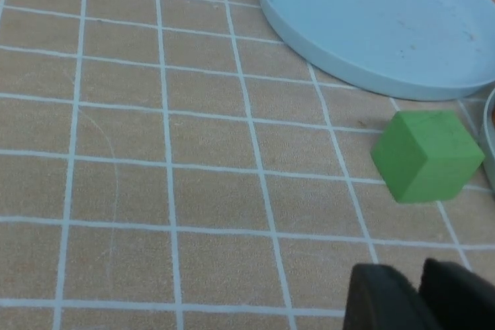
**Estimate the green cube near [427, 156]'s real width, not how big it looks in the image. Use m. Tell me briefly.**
The green cube near [427, 156] is roughly 0.046 m across.

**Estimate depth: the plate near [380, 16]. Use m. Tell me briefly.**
The distance between the lens and the plate near [380, 16] is 0.425 m.

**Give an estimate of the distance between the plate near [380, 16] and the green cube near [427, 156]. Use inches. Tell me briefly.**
The distance separating the plate near [380, 16] and the green cube near [427, 156] is roughly 7.0 in.

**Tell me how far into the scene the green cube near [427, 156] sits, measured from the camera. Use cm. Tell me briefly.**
The green cube near [427, 156] is at a depth of 28.2 cm.

